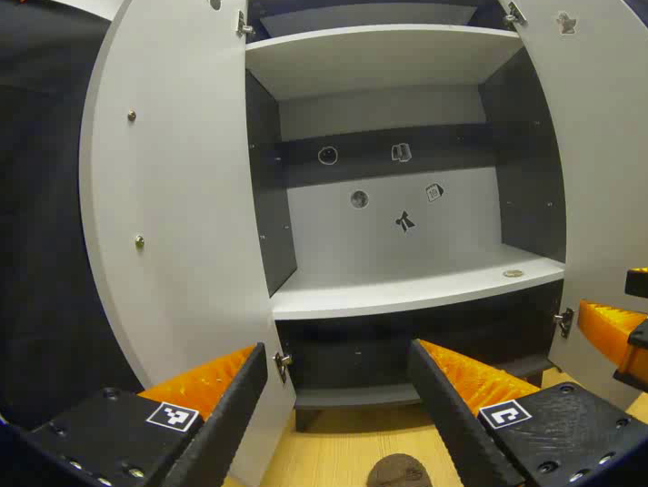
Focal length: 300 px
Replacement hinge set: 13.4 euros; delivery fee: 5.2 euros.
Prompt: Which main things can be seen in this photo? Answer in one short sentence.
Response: An open cabinet with white shelves and doors, several small stickers, black and orange gripper fingers, a dark curtain-like backdrop, and a rounded brown object on a wood-look floor.

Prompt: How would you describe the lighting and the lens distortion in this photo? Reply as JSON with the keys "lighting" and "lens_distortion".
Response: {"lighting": "indoor, moderate, with dark areas", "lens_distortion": "strong wide-angle curvature"}

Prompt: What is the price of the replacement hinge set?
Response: 13.4 euros

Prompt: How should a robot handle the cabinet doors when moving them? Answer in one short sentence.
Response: Swing each door slowly around its hinges without forcing it, keeping the gripper clear of the edges.

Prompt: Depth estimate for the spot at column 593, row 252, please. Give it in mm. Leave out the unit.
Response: 251

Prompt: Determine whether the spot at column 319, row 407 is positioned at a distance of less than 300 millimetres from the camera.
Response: No.

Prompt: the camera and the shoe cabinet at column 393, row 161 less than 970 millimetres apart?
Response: Yes.

